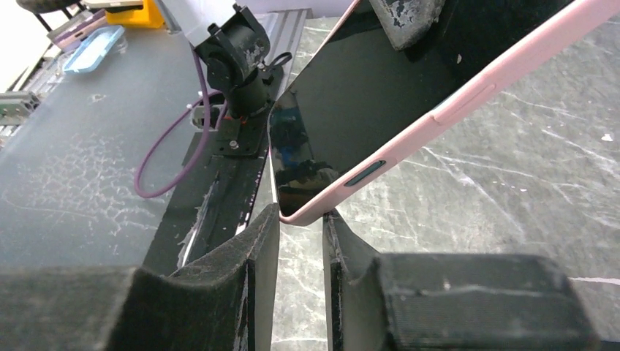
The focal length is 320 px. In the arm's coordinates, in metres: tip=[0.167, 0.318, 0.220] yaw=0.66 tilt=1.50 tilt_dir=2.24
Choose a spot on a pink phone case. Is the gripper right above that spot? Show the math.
Pink phone case: pixel (422, 131)
Where the gripper would land: (303, 213)
Offset right in the picture ≈ 0.048 m
Offset up in the picture ≈ -0.004 m
Picture right, in the arm's axes = (cos(yaw), sin(yaw)) = (cos(0.66), sin(0.66)) = (0.790, 0.613)
Picture up, in the arm's axes = (-sin(yaw), cos(yaw)) = (-0.613, 0.790)
Move = offset right × picture right + offset up × picture up = 0.048 × (0.790, 0.613) + (-0.004) × (-0.613, 0.790) = (0.040, 0.026) m
Goal = tip + move = (0.167, 0.318) + (0.040, 0.026) = (0.207, 0.344) m
Distance to move = √(0.040² + 0.026²) = 0.048 m
Lined up (within 0.02 m)? 0.048 ≥ 0.02, so no
